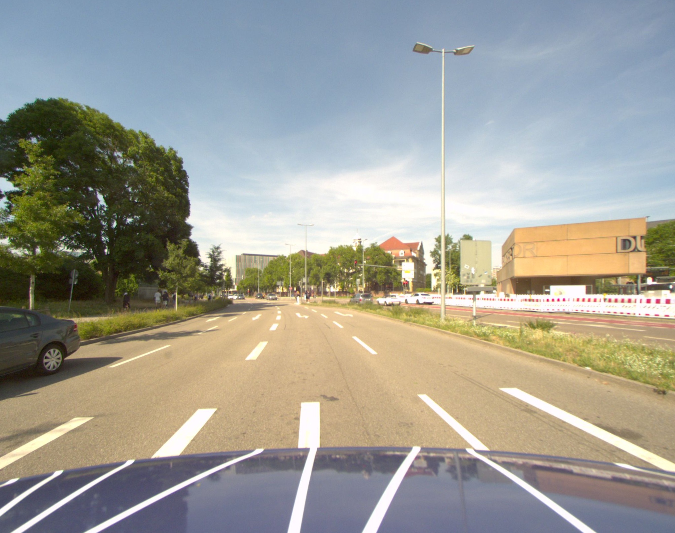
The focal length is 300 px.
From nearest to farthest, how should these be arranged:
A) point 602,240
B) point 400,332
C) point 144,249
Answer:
point 400,332 → point 144,249 → point 602,240

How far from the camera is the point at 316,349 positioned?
8.86 m

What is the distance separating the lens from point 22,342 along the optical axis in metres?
5.04

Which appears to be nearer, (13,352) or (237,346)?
(13,352)

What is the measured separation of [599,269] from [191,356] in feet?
112

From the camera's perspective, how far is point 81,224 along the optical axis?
10156mm

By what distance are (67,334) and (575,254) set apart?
1414 inches

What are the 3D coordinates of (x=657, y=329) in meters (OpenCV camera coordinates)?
(12.71, 2.60, 13.11)

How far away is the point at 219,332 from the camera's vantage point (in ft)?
43.7

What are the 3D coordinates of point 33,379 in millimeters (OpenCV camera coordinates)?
(-5869, 2164, 5208)

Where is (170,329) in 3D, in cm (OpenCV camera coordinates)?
(-876, 325, 1492)

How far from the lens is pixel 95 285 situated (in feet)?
111

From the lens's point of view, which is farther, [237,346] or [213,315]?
[213,315]

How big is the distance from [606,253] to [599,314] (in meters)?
13.0

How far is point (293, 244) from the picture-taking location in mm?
68603

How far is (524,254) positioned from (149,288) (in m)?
46.3

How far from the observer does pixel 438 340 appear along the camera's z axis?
32.8ft

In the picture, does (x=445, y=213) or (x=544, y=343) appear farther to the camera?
(x=445, y=213)

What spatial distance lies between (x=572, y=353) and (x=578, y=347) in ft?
1.45

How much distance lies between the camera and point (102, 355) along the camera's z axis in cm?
827

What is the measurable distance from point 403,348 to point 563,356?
354 cm

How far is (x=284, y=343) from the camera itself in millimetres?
9861

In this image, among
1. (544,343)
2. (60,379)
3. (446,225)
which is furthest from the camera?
(446,225)
